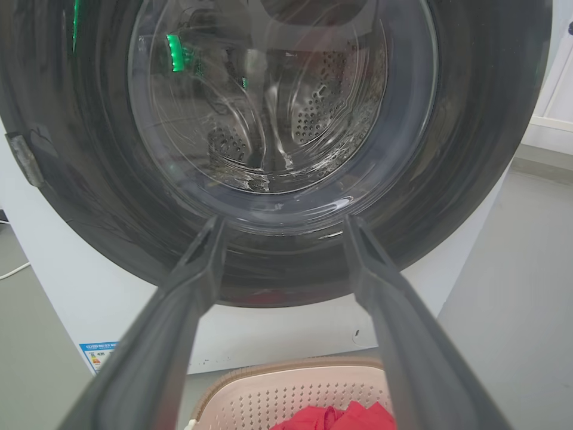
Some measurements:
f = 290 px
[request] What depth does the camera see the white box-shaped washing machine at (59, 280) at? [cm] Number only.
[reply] 36.5
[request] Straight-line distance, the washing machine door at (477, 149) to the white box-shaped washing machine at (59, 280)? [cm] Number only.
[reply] 51.8
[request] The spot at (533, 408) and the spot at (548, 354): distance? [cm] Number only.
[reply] 15.4
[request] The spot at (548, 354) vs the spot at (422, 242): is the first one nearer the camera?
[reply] no
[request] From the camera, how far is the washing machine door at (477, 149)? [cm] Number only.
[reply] 31.2
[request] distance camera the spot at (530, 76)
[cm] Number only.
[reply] 26.8
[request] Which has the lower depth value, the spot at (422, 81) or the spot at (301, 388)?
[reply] spot at (422, 81)
